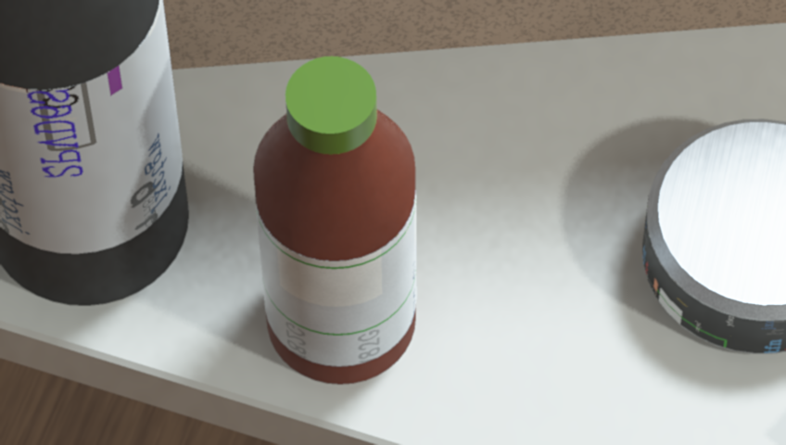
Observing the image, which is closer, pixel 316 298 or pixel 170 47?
pixel 316 298

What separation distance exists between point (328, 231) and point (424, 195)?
0.14 metres

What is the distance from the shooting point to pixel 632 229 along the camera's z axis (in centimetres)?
118.3

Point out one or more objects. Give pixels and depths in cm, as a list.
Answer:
- bottle [336, 227]: 105.5 cm

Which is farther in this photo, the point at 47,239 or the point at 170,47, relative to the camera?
the point at 170,47

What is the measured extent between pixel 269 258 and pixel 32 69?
4.67 inches

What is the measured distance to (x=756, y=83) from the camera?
3.986 ft

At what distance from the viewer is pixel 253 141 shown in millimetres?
1204

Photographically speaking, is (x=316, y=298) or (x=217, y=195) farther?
(x=217, y=195)

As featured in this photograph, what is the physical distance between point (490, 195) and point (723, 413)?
125mm

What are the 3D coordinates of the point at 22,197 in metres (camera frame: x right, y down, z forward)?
(-0.130, -0.009, 1.105)

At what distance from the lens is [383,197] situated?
1.06 metres

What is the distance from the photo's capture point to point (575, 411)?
1.15 metres

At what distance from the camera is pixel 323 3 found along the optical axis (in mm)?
1189

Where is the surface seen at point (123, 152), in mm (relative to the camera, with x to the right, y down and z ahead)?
(-93, -24, 1087)

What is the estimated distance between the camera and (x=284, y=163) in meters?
1.05

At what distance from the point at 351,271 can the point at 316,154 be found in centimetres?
5.6

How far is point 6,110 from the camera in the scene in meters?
1.05
